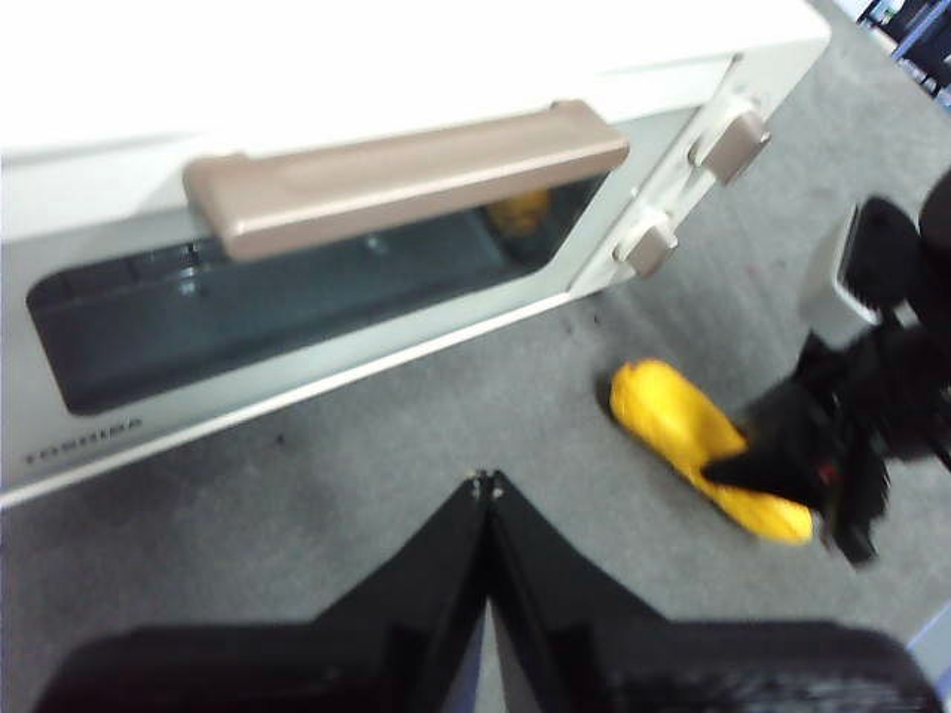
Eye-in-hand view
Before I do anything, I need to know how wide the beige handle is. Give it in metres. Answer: It's about 0.025 m across.
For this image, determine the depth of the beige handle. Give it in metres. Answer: Roughly 0.164 m.
